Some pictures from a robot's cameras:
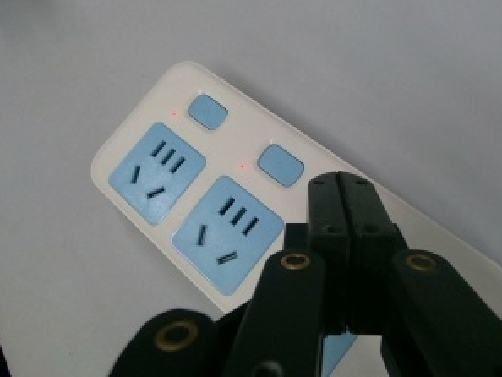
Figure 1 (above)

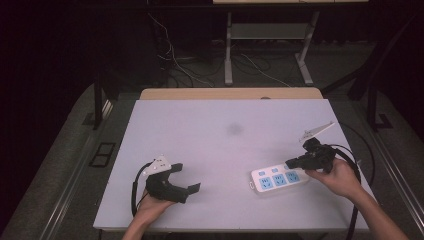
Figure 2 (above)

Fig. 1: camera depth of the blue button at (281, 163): 6 inches.
